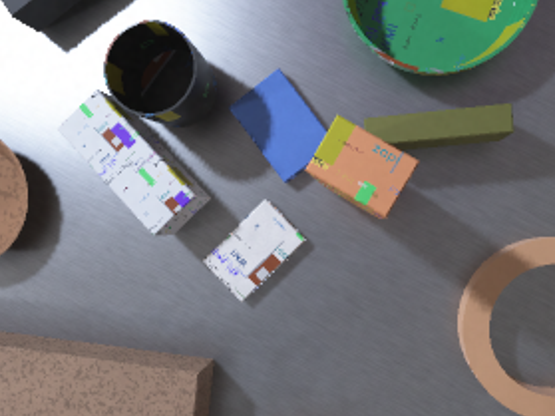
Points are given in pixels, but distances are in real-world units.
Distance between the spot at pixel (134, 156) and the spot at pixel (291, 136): 9.5 centimetres
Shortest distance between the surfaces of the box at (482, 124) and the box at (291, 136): 1.8 centimetres
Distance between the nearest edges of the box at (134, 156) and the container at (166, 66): 0.6 centimetres
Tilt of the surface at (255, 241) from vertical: 90 deg
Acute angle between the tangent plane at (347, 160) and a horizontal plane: 0 deg
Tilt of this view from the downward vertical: 7 deg
